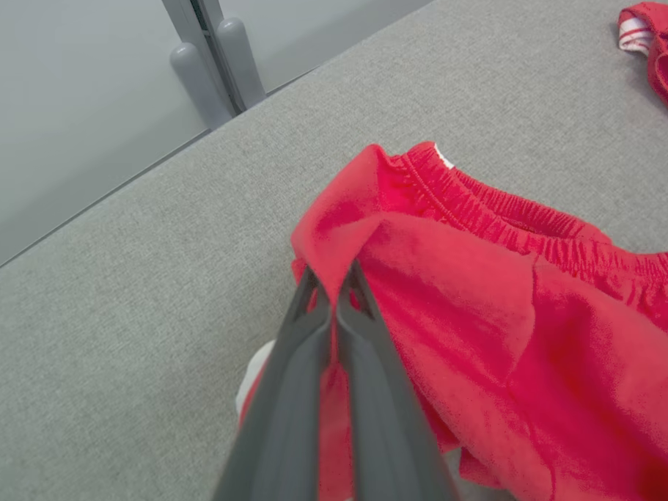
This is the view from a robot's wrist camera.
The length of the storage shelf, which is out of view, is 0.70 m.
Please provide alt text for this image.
A dark gripper pinches a red garment above a grey, speckled surface.
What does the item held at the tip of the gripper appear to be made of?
It appears to be made of soft fabric.
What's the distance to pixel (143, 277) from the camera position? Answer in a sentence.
In this image, the depth of pixel (143, 277) is roughly 23.9 centimeters.
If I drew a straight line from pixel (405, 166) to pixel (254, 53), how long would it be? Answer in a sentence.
The 3D distance between pixel (405, 166) and pixel (254, 53) comes to 44.2 centimeters.
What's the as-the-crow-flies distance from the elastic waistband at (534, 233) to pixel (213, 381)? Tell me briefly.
Straight-line distance, the elastic waistband at (534, 233) to pixel (213, 381): 20.5 centimeters.
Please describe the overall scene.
A dark two-fingered gripper is pinching a fold of a bright red garment with a gathered edge, which lies on a grey, speckled surface. Another red item with white stripes is partly visible in the upper right corner, and a smooth pale grey panel with two rounded grey pieces is at the upper left.
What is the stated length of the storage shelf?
The stated length of the storage shelf is 0.70 m.
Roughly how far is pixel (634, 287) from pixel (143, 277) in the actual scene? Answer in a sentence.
Pixel (143, 277) lies at a distance from pixel (634, 287) of about 29.2 centimeters.
